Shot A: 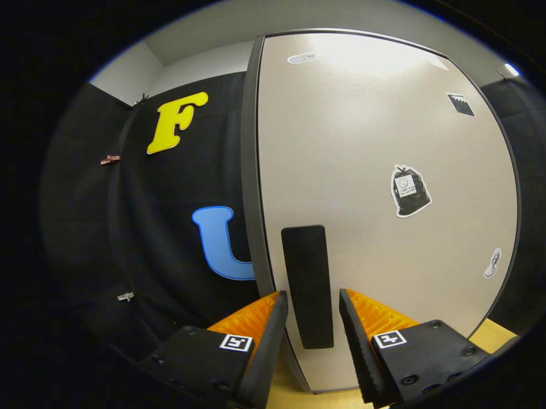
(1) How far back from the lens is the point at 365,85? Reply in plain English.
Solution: The estimated depth of the point at 365,85 from the camera is 0.145 meters.
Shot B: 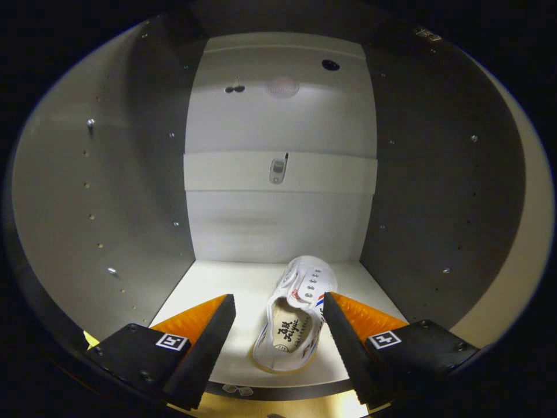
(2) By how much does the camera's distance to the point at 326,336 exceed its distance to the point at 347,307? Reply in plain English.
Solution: The depth of the point at 326,336 exceeds that of the point at 347,307 by 0.060 meters.
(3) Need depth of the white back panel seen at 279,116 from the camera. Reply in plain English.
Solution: The white back panel seen at 279,116 lies at roughly 0.284 meters from the camera.
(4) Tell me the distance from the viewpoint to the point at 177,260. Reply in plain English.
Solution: The range from the camera to the point at 177,260 is 0.277 meters.
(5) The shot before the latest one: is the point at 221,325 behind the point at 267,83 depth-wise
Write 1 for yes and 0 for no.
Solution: 0
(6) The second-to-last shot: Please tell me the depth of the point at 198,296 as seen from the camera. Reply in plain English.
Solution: The z-distance from the camera to the point at 198,296 is 0.619 meters.
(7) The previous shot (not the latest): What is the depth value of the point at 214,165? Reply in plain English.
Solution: From the lens, the point at 214,165 is about 0.649 meters away.
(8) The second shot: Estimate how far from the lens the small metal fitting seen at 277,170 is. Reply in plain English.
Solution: The estimated depth of the small metal fitting seen at 277,170 from the camera is 0.305 meters.
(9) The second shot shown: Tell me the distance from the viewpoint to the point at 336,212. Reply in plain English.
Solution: The depth of the point at 336,212 is 0.329 meters.
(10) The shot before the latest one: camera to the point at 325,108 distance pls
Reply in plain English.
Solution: The distance from the camera to the point at 325,108 is 0.154 meters.
